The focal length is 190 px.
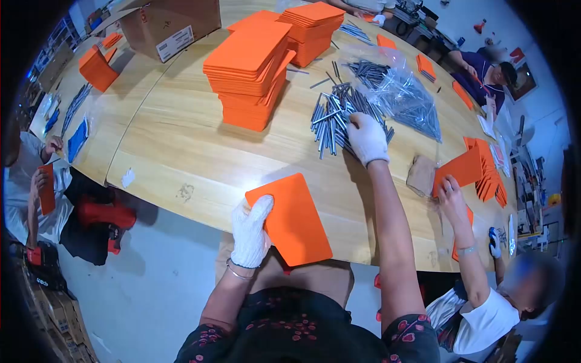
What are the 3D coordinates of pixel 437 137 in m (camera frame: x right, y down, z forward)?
(0.521, -0.193, 0.491)

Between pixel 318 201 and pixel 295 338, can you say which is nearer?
pixel 295 338

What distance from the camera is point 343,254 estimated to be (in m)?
0.375

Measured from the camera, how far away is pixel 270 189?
0.290m

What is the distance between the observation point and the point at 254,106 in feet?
1.045

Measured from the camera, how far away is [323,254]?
35.5cm

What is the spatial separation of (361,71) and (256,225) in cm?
57.4

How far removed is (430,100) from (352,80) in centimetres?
34.3

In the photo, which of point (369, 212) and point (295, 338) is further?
point (369, 212)

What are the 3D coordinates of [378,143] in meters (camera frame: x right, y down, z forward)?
(0.174, -0.095, 0.334)

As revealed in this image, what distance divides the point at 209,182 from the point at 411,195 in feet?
1.642

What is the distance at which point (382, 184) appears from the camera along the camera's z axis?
0.331 meters

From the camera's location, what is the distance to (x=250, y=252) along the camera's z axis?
293 millimetres

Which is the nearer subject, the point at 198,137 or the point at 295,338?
the point at 295,338

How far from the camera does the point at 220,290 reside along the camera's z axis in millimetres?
316

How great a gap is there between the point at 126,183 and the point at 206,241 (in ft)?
2.291

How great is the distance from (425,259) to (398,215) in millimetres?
248

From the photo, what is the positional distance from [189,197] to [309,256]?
10.85 inches

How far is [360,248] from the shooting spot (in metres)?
0.379

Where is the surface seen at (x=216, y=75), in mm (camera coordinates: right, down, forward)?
(-120, -190, 244)

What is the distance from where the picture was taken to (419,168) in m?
0.429
